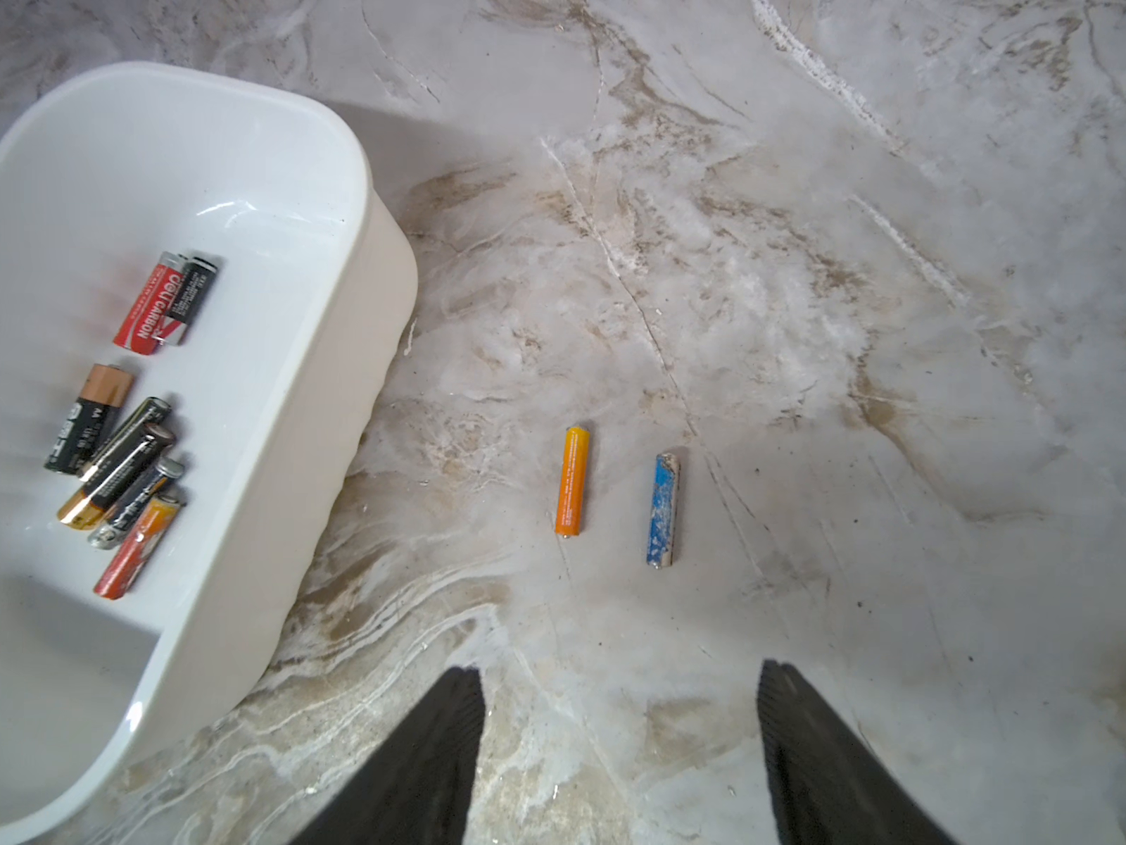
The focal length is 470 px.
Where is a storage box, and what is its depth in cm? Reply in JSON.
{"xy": [337, 367], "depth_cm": 18.1}
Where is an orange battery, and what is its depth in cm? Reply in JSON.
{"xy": [573, 491], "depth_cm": 19.8}
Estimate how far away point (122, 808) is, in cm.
19.3
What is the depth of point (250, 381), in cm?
22.9
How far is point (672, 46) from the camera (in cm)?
25.5
